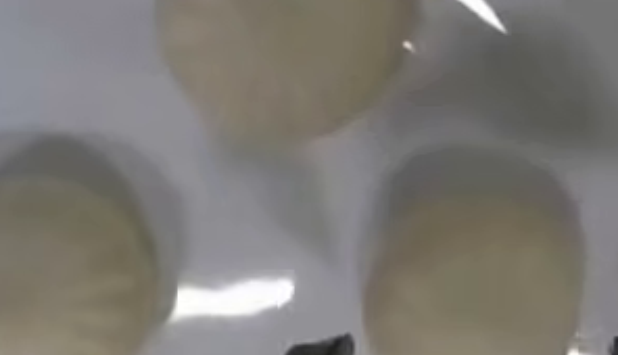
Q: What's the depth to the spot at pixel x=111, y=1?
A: 25.6 cm
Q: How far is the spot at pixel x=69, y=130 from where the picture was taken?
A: 26.5 cm
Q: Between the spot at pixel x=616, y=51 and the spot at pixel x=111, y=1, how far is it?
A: 18.7 cm
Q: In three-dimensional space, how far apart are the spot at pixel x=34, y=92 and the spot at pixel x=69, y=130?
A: 1.7 cm
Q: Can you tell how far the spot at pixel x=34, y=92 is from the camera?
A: 26.3 cm
